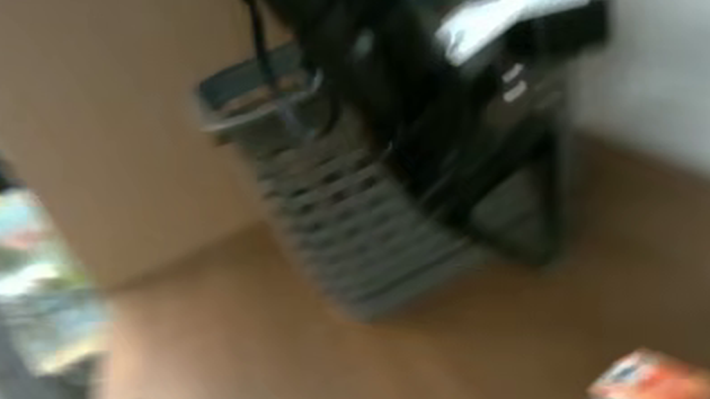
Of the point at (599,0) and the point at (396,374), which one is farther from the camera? the point at (396,374)
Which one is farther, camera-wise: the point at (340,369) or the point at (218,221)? the point at (218,221)
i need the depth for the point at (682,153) 29.8 inches
